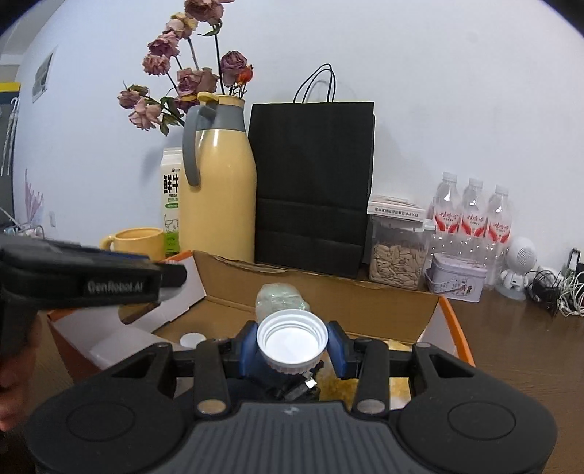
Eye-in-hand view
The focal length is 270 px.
[INFO] depth to the upturned cap at (292, 345) (inches): 5.3
[INFO] the point at (200, 334) depth estimate (inches): 11.0
[INFO] the point at (342, 303) depth value (inches): 12.1
[INFO] the point at (503, 329) depth (from camera) (inches): 12.9
[INFO] viewer distance to the point at (174, 261) (inches): 12.6
[INFO] proximity winner the point at (162, 245) vs the point at (449, 331): point at (449, 331)
